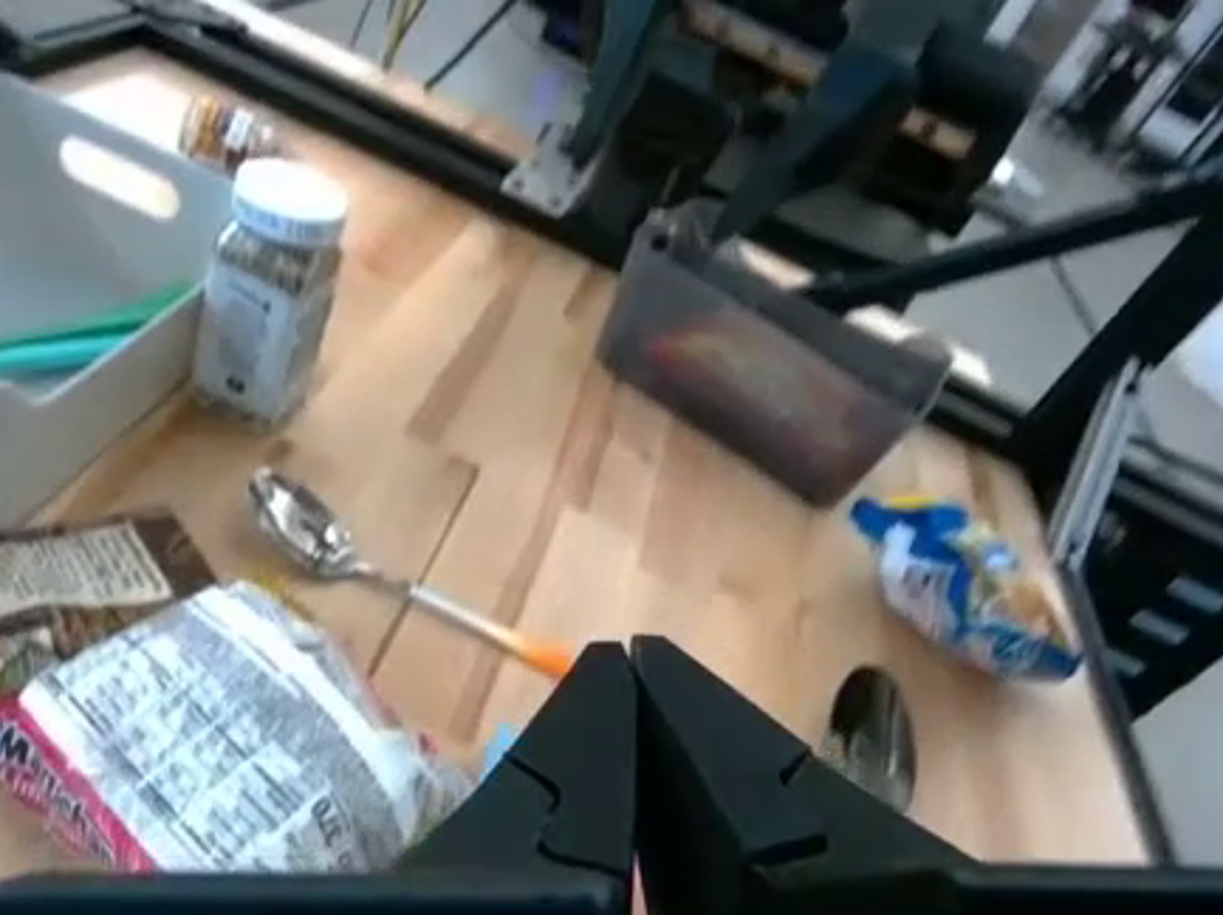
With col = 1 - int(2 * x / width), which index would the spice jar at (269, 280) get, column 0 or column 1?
column 1
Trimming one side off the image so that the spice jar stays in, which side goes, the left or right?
right
